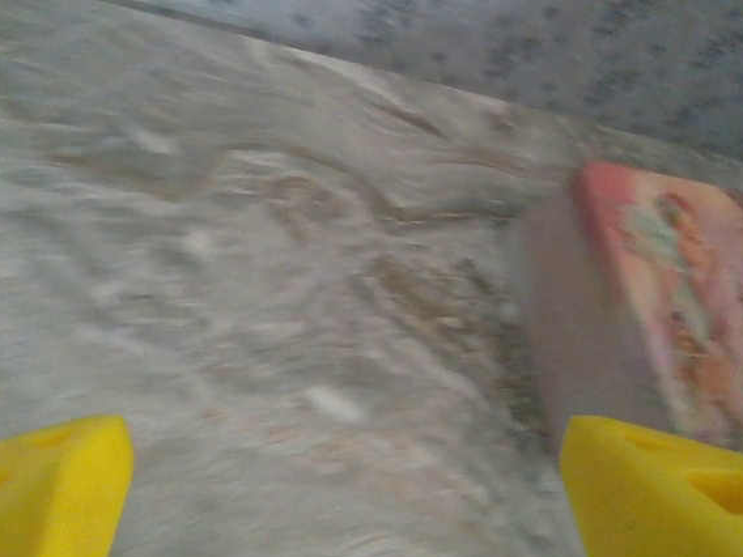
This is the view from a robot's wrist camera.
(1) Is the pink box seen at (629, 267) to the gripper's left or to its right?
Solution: right
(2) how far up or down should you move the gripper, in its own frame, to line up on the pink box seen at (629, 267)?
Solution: 55 mm down
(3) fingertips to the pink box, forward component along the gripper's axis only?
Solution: approximately 179 mm
